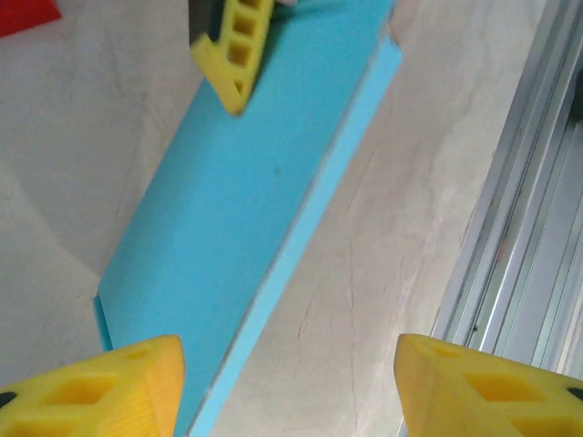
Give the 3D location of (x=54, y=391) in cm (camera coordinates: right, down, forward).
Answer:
(-4.3, 3.2, 6.6)

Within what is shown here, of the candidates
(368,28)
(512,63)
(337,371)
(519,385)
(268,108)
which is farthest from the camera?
(512,63)

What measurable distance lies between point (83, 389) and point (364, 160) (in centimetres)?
25.2

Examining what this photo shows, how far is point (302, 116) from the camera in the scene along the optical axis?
12.6 cm

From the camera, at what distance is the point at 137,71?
0.944ft

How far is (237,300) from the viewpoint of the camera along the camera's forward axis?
0.122 m

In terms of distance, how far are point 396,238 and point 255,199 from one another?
17.5cm

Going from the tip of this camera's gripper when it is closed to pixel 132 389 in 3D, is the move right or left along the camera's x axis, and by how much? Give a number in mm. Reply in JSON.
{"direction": "left", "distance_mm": 29}

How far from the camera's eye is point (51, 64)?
0.285m

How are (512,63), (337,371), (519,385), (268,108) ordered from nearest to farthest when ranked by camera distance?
(519,385) → (268,108) → (337,371) → (512,63)

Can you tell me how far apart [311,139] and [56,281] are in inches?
9.25

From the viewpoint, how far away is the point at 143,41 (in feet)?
0.960

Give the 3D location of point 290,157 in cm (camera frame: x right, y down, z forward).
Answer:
(0.1, -2.2, 12.5)

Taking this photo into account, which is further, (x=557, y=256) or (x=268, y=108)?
(x=557, y=256)

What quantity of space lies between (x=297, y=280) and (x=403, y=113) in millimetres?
163

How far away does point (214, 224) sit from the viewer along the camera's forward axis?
15.0 cm

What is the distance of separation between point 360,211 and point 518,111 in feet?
0.545

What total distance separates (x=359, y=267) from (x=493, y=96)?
0.620 ft

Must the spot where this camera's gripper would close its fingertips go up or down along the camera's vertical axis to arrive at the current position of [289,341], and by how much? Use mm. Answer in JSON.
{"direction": "down", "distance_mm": 54}

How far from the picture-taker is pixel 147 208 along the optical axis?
230 mm

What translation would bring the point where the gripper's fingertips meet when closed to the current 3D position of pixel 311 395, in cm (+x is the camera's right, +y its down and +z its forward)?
(1.7, 9.1, 16.2)

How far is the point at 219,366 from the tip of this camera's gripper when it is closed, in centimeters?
3.6

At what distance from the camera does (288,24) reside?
155 mm

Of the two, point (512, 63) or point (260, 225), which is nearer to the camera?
point (260, 225)

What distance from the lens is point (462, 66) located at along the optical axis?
0.305m

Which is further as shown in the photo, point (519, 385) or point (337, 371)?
point (337, 371)

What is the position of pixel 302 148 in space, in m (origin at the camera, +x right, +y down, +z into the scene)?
(0.006, -0.024, 0.121)
